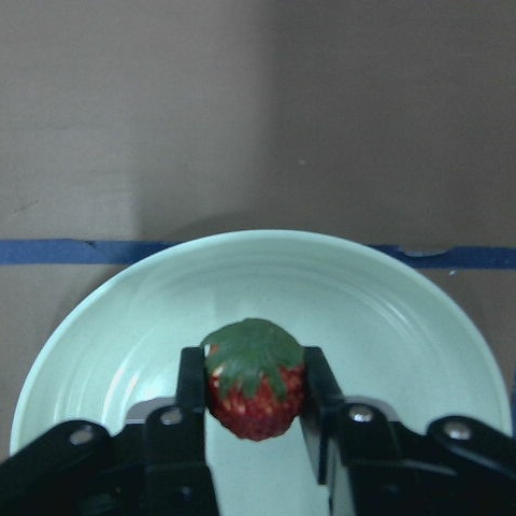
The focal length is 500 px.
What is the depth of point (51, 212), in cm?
19.3
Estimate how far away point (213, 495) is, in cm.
8.1
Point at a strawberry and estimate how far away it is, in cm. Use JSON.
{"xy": [255, 359], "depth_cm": 13.1}
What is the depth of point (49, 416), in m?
0.196
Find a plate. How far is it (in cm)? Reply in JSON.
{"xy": [398, 343], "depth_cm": 20.1}
